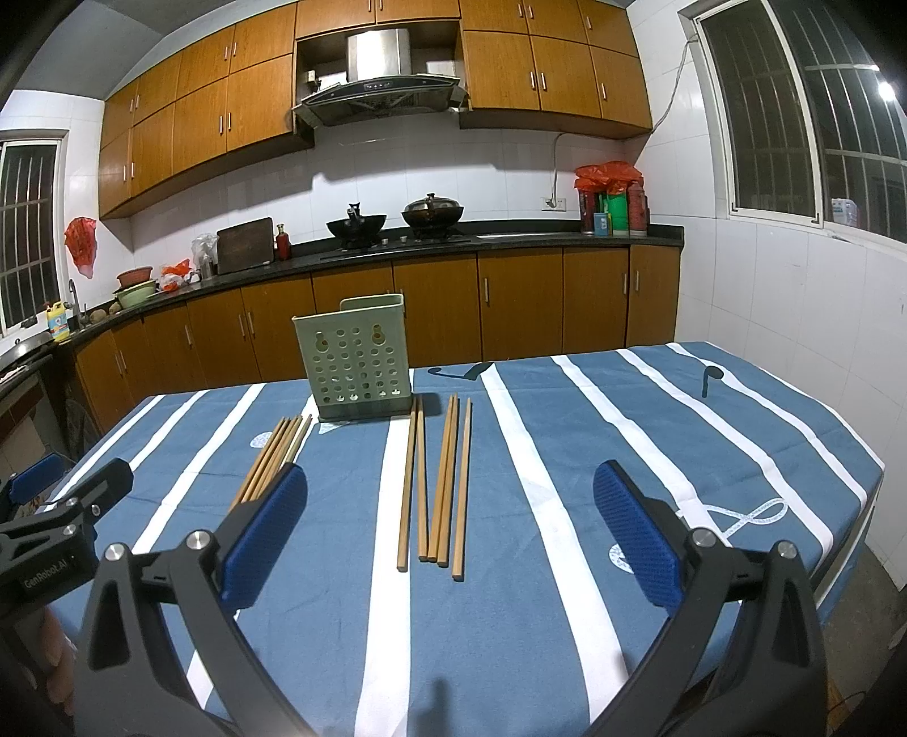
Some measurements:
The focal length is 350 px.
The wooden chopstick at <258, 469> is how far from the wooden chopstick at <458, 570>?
Somewhere around 252 millimeters.

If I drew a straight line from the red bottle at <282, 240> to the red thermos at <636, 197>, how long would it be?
~2168 millimeters

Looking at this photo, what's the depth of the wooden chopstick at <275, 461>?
The wooden chopstick at <275, 461> sits about 350 millimeters away.

